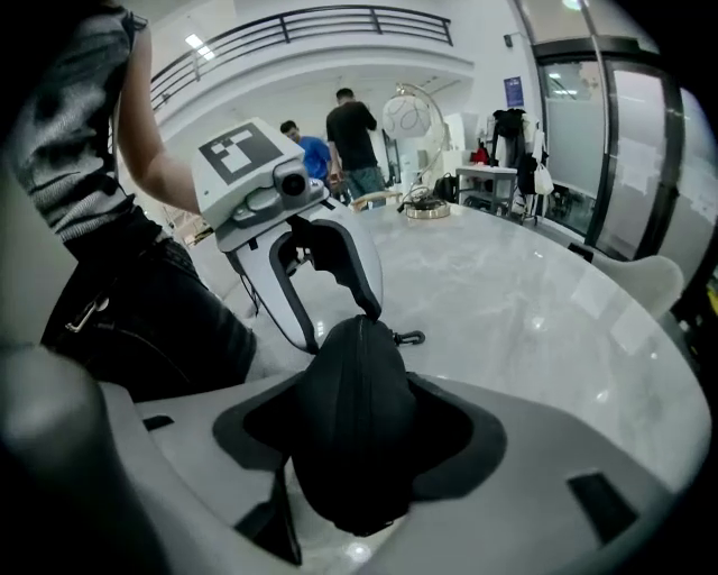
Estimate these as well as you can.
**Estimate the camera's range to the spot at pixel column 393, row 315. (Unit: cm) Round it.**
Around 23 centimeters.

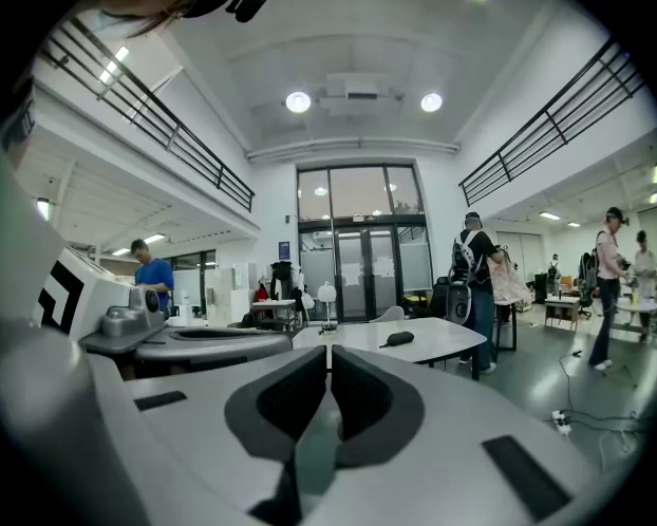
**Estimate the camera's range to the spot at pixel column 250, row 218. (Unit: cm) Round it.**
Around 358 centimeters.

